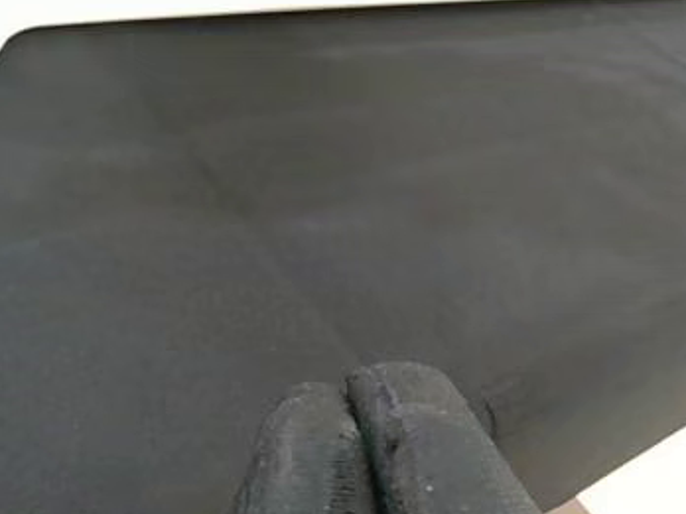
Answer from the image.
Query: What depth would a depth sensor at the camera report for the point at (450, 509), in cm? Number only.
Result: 6.2
Query: distance camera the point at (296, 406)
Use cm. Number only.
Result: 7.8
Query: Please report the distance between the lens and the point at (399, 469). Use cm. Number only.
Result: 6.7
Query: What distance is the point at (26, 20) from the camera at, in cm? Number only.
Result: 20.7
